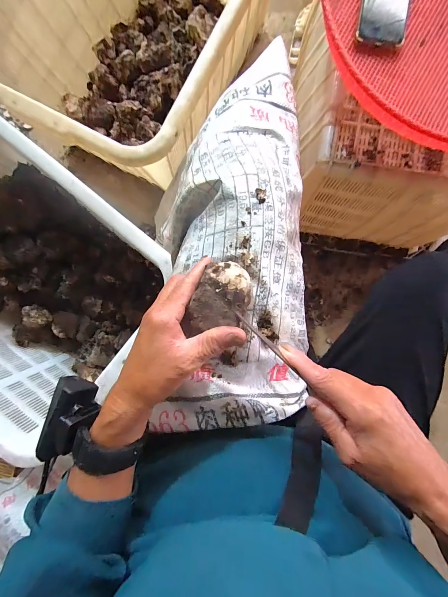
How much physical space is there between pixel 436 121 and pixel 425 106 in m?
0.029

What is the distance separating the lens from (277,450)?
0.281 metres

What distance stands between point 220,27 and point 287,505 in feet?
2.199

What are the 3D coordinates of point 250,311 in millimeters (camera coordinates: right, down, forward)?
(28, 14, 287)

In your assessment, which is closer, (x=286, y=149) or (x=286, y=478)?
(x=286, y=478)

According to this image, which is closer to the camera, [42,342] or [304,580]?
[304,580]

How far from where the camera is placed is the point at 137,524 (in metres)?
0.271

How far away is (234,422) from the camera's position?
0.284 m

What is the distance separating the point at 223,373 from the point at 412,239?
1.932 ft

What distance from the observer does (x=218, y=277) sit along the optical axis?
0.248 meters

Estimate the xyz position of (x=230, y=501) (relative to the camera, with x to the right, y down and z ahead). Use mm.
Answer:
(6, 197, 256)

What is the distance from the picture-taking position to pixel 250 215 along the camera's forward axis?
28.0cm

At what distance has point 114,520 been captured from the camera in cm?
23.8

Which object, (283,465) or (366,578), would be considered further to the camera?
(283,465)

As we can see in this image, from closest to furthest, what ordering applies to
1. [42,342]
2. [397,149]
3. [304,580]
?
[304,580] → [397,149] → [42,342]

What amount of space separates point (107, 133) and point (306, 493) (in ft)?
2.799

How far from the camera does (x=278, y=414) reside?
29.2 cm

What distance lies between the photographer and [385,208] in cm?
52.0

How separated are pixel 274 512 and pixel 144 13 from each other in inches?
42.50

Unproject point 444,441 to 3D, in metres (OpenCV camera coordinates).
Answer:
(0.607, 0.395, 0.727)

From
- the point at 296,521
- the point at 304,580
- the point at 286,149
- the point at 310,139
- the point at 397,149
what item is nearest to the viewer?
the point at 304,580

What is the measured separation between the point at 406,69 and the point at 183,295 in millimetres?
528

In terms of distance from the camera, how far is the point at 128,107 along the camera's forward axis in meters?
0.638
